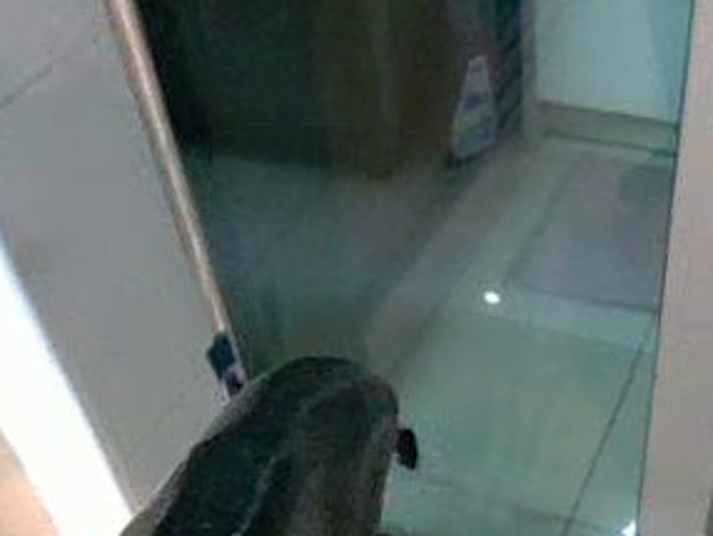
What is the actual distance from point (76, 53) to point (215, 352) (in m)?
0.28

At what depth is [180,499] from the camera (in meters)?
0.07

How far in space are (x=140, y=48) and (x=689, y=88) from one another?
1.180ft

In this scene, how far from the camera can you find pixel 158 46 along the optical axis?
2.311 feet

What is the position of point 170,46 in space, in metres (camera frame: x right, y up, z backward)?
(-0.119, 0.146, -0.711)

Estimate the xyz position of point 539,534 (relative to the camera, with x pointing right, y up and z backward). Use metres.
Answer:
(0.161, -0.235, -0.868)

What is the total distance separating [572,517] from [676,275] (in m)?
0.32

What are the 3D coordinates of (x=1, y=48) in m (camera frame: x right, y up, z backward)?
(-0.188, 0.118, -0.596)

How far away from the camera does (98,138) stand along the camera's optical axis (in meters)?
0.68

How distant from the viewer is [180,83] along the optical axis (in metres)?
0.73

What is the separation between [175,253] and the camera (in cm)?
77.4

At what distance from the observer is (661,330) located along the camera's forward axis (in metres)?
0.64

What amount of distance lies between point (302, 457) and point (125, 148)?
643 millimetres

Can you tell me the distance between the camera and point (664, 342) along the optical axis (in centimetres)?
64.5

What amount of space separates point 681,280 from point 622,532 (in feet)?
0.98

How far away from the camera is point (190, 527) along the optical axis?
0.07 m

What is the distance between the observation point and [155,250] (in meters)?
0.75
